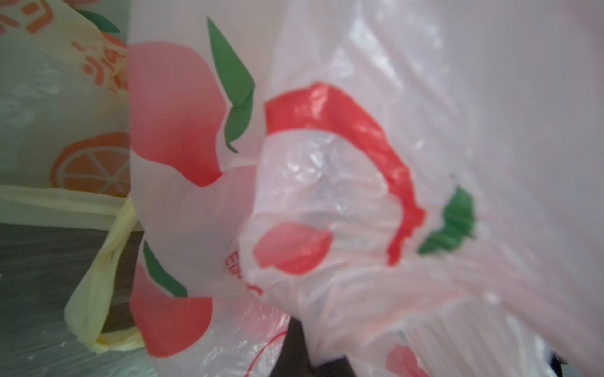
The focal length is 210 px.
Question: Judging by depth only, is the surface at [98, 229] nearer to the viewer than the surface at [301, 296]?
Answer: No.

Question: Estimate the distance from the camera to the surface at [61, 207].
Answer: 4.7 inches.

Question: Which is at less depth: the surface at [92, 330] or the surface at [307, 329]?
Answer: The surface at [307, 329].

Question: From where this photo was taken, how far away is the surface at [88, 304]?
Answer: 4.8 inches.

